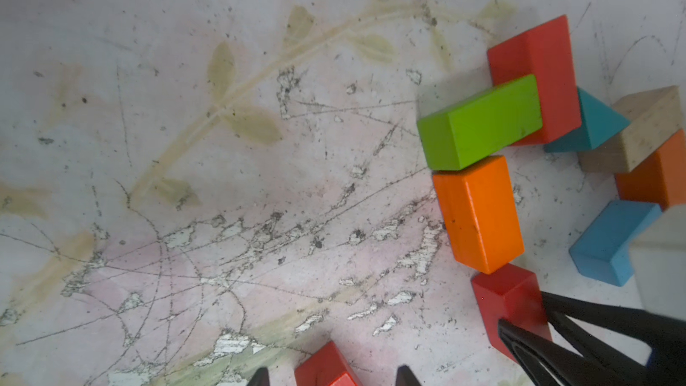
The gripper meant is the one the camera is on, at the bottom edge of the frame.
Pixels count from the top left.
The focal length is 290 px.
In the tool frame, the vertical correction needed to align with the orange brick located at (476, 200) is 2.6 cm up.
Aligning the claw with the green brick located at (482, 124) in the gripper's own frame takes 7.9 cm to the right and 6.2 cm up.
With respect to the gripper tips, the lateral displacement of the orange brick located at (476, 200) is 7.9 cm to the right.
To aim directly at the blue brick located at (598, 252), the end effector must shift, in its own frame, down.
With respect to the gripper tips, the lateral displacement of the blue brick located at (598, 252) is 19.8 cm to the right.
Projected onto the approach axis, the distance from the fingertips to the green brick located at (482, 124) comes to 9.7 cm.
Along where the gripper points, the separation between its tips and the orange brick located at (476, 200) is 8.6 cm.
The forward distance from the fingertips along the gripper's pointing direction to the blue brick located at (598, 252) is 11.9 cm.
